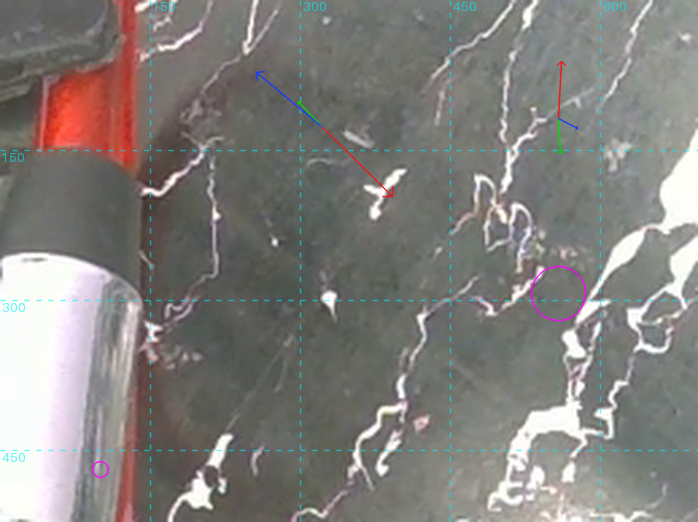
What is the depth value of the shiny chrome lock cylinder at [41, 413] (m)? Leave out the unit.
0.144
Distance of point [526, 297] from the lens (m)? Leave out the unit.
0.332
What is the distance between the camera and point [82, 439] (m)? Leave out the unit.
0.144
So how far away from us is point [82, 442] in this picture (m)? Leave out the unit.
0.144
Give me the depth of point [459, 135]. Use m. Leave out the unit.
0.342
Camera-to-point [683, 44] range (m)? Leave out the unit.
0.324
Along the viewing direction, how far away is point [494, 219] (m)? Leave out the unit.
0.336
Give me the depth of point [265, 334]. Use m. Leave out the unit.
0.357
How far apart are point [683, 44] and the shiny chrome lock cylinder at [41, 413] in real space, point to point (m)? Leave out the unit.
0.230
